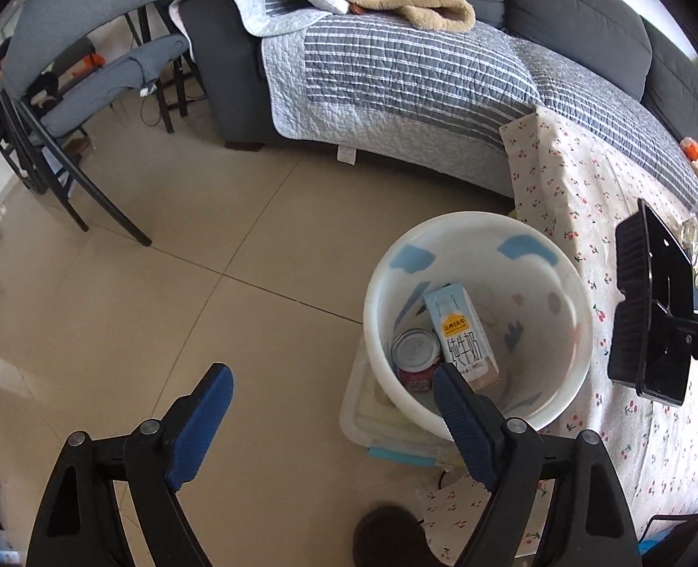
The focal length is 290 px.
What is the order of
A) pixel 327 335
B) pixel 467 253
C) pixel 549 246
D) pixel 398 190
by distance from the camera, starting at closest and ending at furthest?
pixel 549 246
pixel 467 253
pixel 327 335
pixel 398 190

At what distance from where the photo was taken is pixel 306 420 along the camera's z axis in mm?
436

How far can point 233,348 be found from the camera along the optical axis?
492 mm

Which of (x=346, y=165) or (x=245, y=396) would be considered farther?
(x=346, y=165)

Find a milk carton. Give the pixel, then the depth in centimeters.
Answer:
(461, 339), 27.6 centimeters

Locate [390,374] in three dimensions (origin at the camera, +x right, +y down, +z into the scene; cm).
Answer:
(2.8, 6.0, 18.3)

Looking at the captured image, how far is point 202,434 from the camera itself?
7.3 cm

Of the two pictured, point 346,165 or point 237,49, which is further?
point 346,165

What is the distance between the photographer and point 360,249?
0.586 metres

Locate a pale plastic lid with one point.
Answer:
(367, 424)

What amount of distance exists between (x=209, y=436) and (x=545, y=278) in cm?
26.9

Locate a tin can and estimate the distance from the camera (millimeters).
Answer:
[414,353], 284 millimeters

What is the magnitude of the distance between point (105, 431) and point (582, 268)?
32.71 inches

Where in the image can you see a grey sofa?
(579, 28)

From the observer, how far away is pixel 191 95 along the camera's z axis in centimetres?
99.9

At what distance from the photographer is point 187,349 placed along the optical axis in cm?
48.9

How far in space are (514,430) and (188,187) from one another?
86.6 cm

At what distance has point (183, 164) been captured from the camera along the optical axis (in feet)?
2.476

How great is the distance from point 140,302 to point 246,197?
14.25 inches

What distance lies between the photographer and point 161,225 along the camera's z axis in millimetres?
637

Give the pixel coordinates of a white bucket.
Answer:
(574,348)

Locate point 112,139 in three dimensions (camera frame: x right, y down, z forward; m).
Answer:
(-1.153, -0.724, 0.934)
